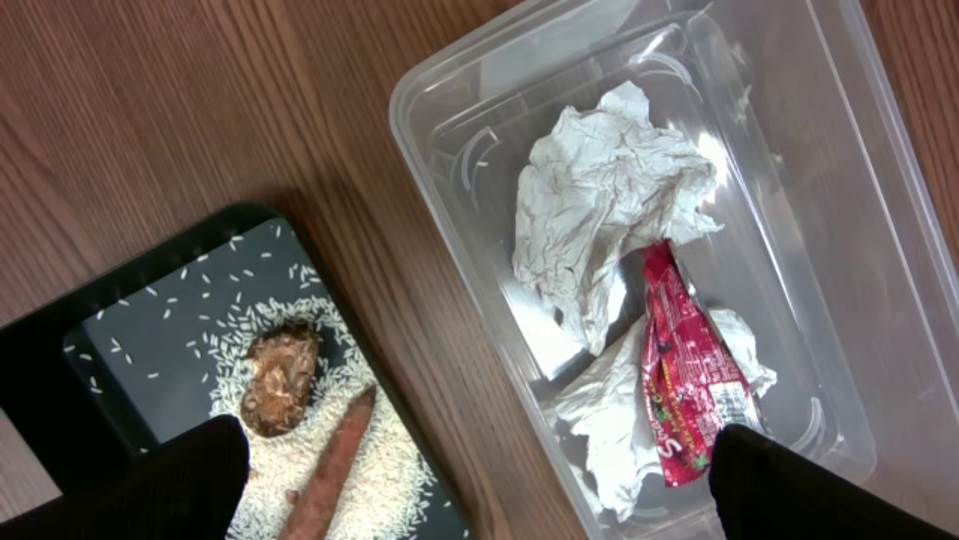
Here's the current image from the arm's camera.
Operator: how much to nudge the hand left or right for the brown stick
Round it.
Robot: left 4 inches
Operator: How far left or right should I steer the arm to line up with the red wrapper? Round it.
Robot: right 5 inches
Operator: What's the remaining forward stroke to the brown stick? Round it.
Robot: roughly 5 inches
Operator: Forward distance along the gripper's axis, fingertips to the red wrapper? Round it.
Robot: roughly 6 inches
